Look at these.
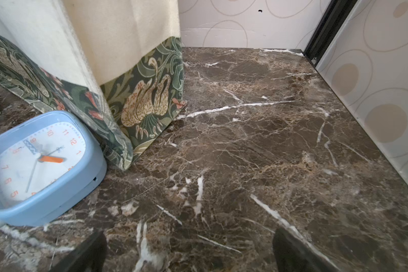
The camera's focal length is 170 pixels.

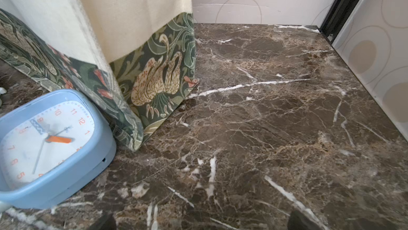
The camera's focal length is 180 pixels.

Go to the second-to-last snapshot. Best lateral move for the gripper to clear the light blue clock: right.
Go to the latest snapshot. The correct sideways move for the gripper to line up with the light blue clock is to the left.
